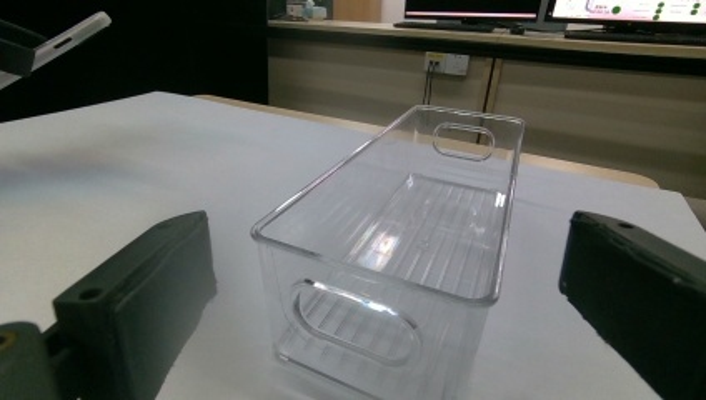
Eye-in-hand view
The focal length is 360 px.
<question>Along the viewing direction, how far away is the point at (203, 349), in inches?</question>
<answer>Roughly 7.4 in from the viewpoint.</answer>
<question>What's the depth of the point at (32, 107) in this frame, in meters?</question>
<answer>Depth: 0.787 m.</answer>
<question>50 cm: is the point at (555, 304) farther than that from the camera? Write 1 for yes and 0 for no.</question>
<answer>0</answer>
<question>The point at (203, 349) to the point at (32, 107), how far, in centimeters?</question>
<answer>Close to 90.8 cm.</answer>
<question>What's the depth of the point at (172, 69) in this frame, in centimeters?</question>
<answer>Depth: 107.4 cm.</answer>
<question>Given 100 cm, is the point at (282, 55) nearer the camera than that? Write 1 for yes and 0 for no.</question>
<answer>0</answer>
